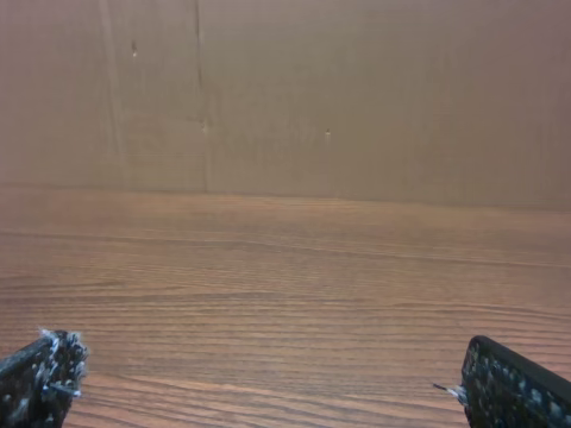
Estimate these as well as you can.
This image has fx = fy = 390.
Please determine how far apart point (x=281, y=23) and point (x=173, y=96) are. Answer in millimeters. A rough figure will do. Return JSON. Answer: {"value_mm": 194}
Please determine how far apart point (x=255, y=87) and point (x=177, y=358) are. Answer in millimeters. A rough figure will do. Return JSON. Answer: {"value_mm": 398}
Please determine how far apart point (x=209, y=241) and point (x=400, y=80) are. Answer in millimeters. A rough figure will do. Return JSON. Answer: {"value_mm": 350}
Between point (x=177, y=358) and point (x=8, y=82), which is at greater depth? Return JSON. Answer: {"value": "point (x=8, y=82)"}
